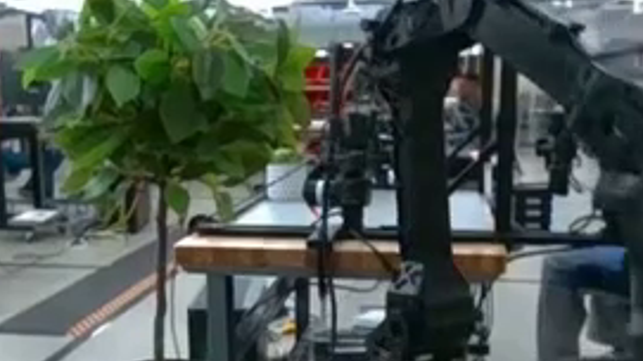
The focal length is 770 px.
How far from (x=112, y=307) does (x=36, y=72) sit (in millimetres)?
3917

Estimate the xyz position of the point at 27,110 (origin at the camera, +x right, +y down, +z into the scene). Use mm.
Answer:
(-2154, -502, 5663)

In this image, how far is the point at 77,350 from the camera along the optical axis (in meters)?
3.56

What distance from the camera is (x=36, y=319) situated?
13.241 feet

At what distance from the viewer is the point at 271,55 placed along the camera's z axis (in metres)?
0.61

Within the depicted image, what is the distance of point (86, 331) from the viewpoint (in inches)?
151.65

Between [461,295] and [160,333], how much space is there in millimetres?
288

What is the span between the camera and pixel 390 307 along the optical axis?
74.9 cm

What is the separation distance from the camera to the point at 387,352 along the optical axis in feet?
2.47

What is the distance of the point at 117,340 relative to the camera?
12.196ft

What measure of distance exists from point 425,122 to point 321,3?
183.15 inches

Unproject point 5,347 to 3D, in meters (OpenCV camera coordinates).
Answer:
(-1.528, 0.808, 3.610)

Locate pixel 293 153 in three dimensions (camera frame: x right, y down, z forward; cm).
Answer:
(-2.4, -2.1, 64.2)

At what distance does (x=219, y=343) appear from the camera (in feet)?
6.62

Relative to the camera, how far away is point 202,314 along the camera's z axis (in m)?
2.09

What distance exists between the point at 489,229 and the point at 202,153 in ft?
4.67
